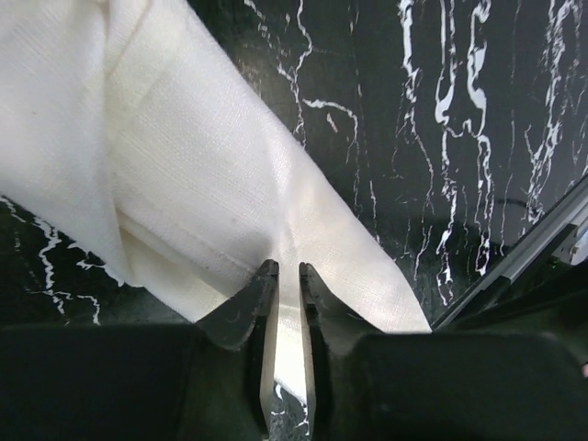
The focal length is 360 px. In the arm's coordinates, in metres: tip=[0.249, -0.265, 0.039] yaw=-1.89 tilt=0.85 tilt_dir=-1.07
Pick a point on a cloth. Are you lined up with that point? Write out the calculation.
Cloth: at (140, 142)
Spot straight below the gripper: (252, 249)
Gap right in the picture ~ -0.053 m
Gap up in the picture ~ 0.053 m
Picture right, in the arm's axes = (cos(yaw), sin(yaw)) = (cos(-1.89), sin(-1.89)) = (-0.314, -0.949)
Picture up, in the arm's axes = (-sin(yaw), cos(yaw)) = (0.949, -0.314)
Move = gap right * picture right + gap up * picture up = -0.053 * (-0.314, -0.949) + 0.053 * (0.949, -0.314) = (0.067, 0.034) m
New position = tip + move = (0.249, -0.265) + (0.067, 0.034) = (0.316, -0.231) m
Distance to move = sqrt(0.067**2 + 0.034**2) = 0.075 m
Lined up (within 0.02 m)? 0.075 >= 0.02, so no
